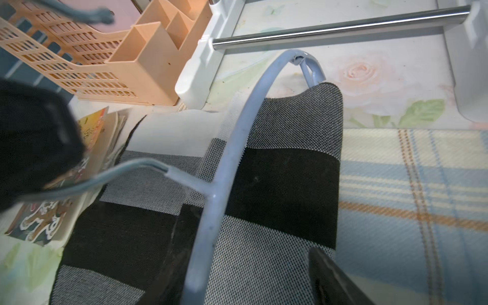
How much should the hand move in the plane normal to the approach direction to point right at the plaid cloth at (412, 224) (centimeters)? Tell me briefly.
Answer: The gripper should go 14.8 cm right and 3.0 cm down.
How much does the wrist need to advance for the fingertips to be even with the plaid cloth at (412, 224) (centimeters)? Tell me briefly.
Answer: Still 5.1 cm.
